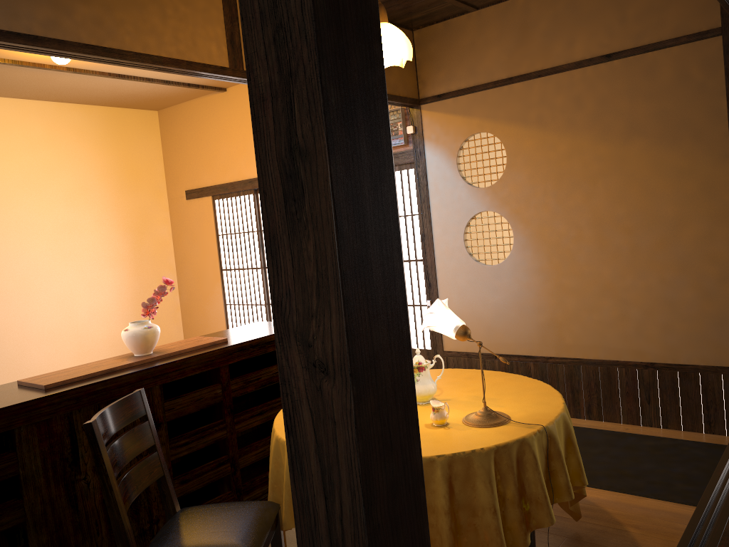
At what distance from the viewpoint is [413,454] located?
2.31 ft

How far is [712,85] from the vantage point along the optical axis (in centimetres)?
380

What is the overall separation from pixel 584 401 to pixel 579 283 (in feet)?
2.76

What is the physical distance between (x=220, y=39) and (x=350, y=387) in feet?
10.8

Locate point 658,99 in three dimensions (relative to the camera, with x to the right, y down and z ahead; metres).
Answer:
(1.86, -0.99, 4.00)

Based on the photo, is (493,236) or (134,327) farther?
(493,236)

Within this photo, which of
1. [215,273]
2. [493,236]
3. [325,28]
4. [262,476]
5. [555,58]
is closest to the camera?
[325,28]

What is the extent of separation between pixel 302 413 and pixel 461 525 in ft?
6.01

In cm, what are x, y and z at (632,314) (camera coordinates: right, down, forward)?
(179, 40, 422)

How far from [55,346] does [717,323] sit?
5751 mm

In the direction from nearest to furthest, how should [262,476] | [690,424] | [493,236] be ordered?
1. [262,476]
2. [690,424]
3. [493,236]

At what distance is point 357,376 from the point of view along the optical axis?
64 centimetres

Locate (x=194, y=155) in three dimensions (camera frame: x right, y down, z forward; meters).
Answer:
(-1.86, -1.09, 6.92)

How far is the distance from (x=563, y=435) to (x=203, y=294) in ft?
17.1

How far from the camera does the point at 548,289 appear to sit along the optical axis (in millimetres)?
4569

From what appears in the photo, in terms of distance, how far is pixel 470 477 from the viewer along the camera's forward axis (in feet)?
7.44

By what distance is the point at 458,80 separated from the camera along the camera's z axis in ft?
15.9

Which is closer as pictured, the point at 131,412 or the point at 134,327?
the point at 131,412

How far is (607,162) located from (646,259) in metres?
0.69

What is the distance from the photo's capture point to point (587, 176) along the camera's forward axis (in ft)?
14.2

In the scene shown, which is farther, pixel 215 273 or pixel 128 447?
pixel 215 273

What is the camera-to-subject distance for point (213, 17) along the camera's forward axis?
137 inches

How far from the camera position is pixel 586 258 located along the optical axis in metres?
4.38
